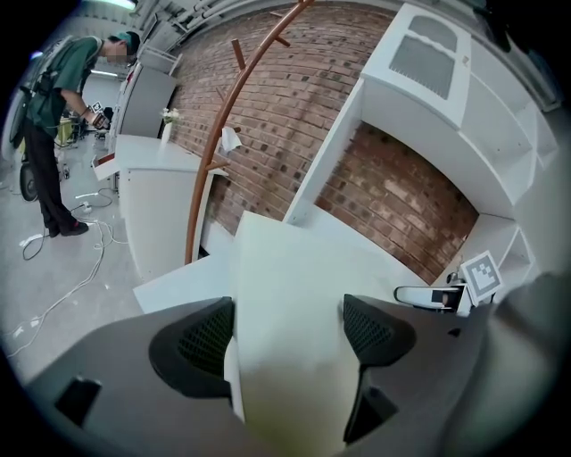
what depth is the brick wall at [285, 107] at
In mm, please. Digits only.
588
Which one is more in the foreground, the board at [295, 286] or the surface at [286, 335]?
surface at [286, 335]
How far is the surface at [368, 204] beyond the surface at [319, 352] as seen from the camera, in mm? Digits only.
491
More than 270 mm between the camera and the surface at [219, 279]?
no
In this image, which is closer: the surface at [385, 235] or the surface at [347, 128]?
surface at [347, 128]
